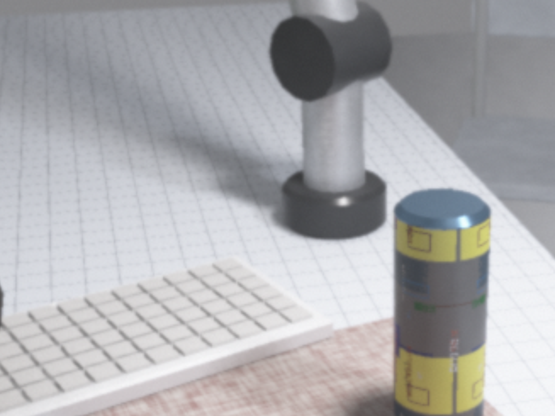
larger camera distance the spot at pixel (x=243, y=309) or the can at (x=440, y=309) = the spot at pixel (x=243, y=309)
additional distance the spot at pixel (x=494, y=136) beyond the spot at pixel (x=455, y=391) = 5.6 ft
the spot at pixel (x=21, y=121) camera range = 4.1 ft
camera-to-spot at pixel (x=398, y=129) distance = 3.9 ft
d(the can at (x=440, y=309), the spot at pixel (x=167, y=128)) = 2.1 ft
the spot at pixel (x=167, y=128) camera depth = 4.0 ft
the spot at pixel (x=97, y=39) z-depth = 5.1 ft
